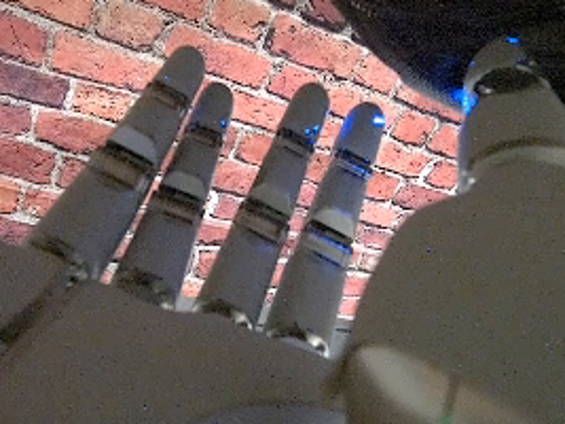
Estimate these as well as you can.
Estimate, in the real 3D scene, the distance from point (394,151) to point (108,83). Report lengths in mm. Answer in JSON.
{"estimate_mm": 575}

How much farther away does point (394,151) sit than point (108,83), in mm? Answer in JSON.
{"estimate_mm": 253}

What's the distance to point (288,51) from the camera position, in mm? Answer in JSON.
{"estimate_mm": 788}

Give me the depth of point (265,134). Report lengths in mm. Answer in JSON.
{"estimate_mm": 887}

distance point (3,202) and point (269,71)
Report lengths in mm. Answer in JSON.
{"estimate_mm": 514}

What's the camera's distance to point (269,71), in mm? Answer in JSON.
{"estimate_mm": 800}

